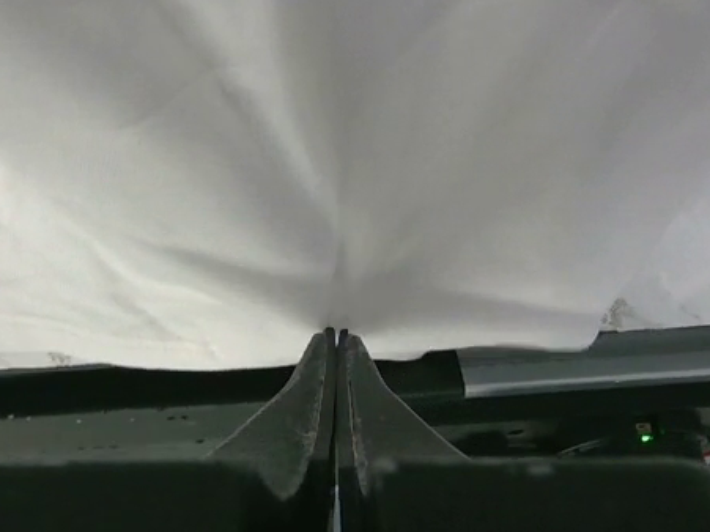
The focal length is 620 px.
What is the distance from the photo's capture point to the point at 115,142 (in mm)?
120

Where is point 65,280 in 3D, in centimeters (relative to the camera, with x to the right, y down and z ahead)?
(-7.1, 0.4, 14.9)

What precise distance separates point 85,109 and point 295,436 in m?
0.074

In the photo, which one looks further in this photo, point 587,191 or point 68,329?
point 68,329

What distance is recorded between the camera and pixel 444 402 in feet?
0.816

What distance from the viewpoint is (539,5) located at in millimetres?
108

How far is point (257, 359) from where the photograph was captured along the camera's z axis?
0.197m

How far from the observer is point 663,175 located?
141 millimetres

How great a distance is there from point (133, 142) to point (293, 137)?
0.032 meters

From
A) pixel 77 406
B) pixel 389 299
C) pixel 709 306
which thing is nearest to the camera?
pixel 389 299

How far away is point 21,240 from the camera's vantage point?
13.8cm

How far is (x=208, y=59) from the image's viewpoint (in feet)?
0.361

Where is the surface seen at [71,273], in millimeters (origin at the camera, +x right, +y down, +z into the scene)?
(-68, 2, 147)

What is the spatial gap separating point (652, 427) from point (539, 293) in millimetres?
117

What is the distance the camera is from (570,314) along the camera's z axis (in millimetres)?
179

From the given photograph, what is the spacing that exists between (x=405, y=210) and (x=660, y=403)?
16.8 centimetres

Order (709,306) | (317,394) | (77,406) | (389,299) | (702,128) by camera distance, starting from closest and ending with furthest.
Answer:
(317,394) < (702,128) < (389,299) < (709,306) < (77,406)

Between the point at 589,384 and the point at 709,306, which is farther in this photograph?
the point at 589,384

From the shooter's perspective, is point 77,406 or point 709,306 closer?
point 709,306

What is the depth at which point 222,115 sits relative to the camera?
0.120 metres

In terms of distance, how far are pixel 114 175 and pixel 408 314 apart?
87 mm

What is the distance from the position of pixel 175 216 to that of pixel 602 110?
0.093 meters

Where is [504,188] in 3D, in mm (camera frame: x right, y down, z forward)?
(34, -18, 141)
